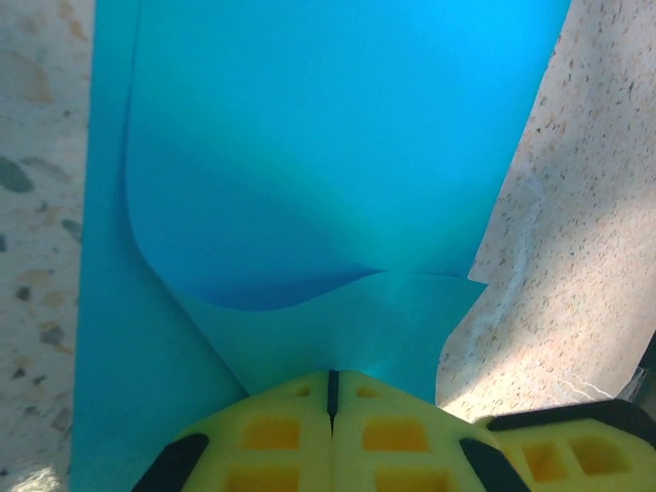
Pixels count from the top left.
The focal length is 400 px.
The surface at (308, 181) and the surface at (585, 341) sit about 26.3 centimetres from each other.
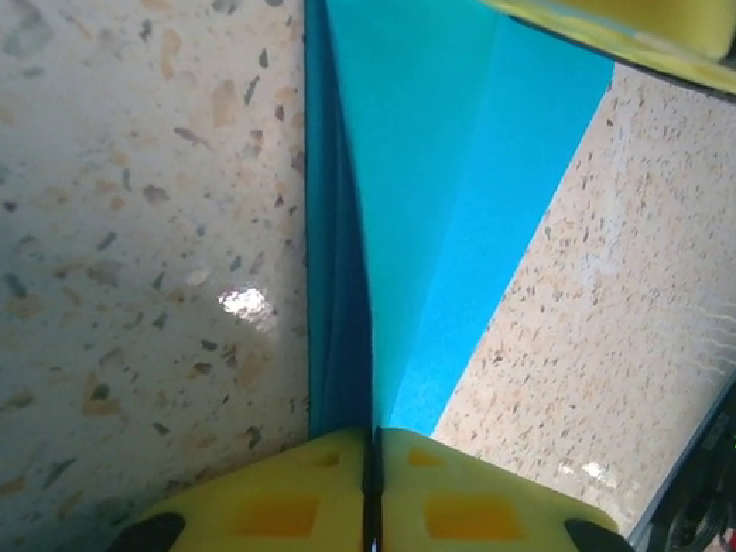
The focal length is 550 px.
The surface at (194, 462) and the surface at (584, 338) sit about 13.0 centimetres from each other.
